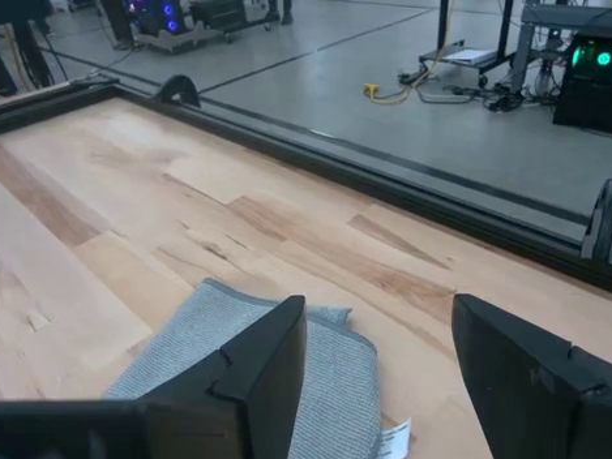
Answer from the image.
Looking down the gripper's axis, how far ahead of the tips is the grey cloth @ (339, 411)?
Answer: About 8.5 cm.
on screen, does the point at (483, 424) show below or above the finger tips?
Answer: Below.
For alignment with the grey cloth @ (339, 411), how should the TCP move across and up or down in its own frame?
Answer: 1.0 cm to the left / 11.3 cm down.
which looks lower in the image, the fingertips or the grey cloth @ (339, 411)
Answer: The grey cloth @ (339, 411).
